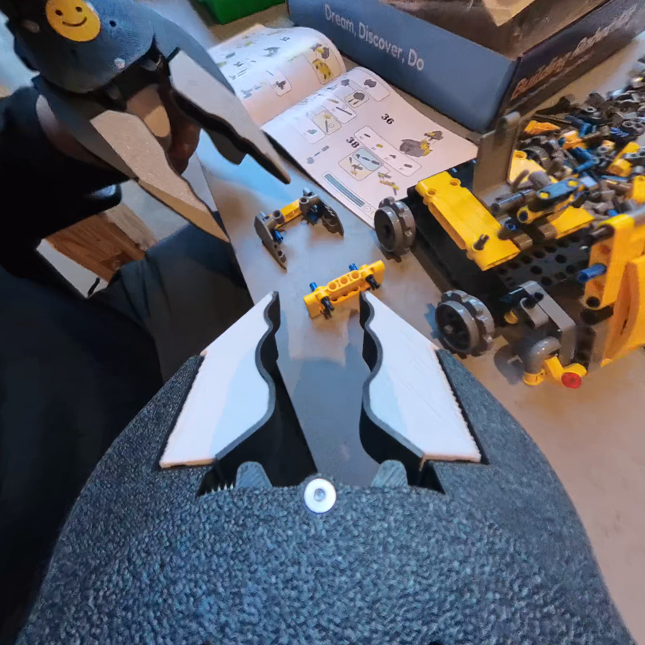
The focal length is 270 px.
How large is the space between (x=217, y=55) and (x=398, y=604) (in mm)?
487

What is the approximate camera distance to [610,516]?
13.2 centimetres

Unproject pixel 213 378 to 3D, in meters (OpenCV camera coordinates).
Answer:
(-0.033, 0.017, 0.083)

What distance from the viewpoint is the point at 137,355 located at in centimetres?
26.1

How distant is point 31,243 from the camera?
323 mm

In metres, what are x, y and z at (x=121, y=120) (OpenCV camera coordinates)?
(-0.125, -0.126, 0.169)

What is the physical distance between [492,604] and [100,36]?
288 mm

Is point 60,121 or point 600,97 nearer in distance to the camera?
point 60,121

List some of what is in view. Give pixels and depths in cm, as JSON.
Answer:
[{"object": "dark box", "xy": [436, 59], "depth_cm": 23.2}]

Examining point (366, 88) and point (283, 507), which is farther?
point (366, 88)

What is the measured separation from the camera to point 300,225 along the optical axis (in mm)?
225

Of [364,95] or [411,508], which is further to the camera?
[364,95]

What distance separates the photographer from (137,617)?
38 mm

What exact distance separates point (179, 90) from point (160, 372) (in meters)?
0.23

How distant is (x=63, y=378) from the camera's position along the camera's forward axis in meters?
0.18

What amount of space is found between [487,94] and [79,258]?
3.510 ft

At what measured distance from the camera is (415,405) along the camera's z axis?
75 mm

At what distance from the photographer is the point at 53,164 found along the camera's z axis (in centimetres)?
24.5
